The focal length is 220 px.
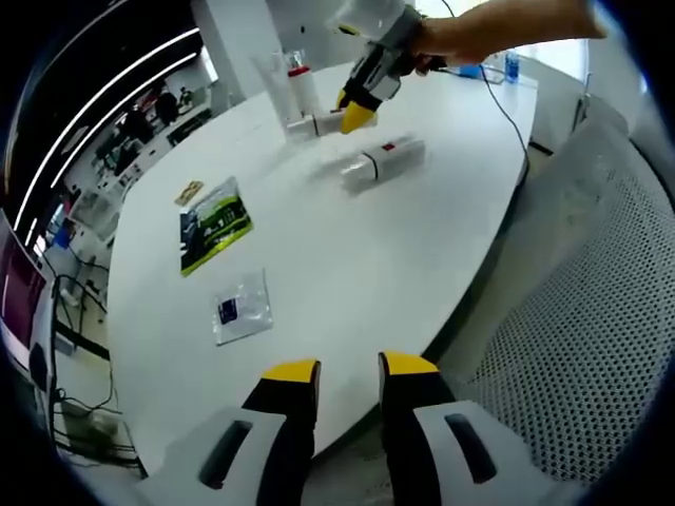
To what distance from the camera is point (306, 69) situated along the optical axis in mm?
288

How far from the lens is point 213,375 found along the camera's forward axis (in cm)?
15.5

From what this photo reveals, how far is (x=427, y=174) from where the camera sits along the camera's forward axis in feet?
0.805

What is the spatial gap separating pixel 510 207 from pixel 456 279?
0.133 m

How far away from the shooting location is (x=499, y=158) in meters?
0.245

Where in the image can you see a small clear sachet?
[242, 310]

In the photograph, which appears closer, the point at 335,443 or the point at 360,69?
the point at 335,443

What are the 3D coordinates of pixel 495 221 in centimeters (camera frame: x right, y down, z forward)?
(15.7, -3.2, 18.8)

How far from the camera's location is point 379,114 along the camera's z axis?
37.7 cm

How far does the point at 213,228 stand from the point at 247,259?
92 mm

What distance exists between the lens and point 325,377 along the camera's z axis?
5.67 inches

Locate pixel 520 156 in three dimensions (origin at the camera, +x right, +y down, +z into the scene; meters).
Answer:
(0.281, -0.152, 0.242)

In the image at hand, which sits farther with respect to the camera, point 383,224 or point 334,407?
point 383,224

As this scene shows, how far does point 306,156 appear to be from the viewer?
12.63 inches

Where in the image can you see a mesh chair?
(591, 316)

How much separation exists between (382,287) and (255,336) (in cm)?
11.5

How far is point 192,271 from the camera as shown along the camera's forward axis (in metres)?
0.232

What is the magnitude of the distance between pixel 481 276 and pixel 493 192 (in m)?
0.116

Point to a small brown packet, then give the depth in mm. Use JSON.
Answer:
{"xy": [188, 195], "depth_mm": 353}

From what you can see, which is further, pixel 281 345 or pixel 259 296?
pixel 259 296
